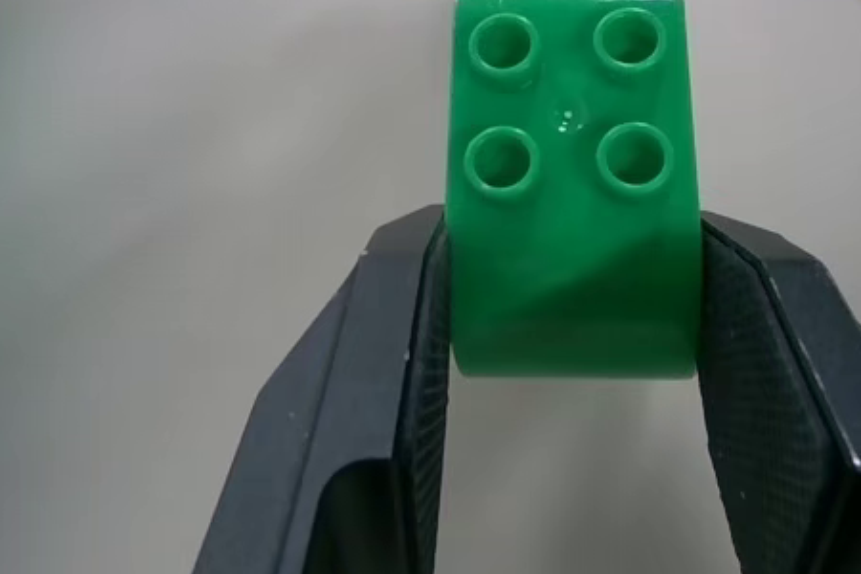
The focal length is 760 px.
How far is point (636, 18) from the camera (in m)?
0.091
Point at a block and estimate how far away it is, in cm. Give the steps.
Location: (573, 169)
Opposite edges: (448, 170), (697, 170)
Span in pixels = 697 − 448 = 249 px
Physical span ≈ 2.9 cm
Depth = focal length × physical span ÷ span in pixels = 760 × 2.9 ÷ 249 = 8.9 cm
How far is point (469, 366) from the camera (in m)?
0.091
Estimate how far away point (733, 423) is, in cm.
7.5
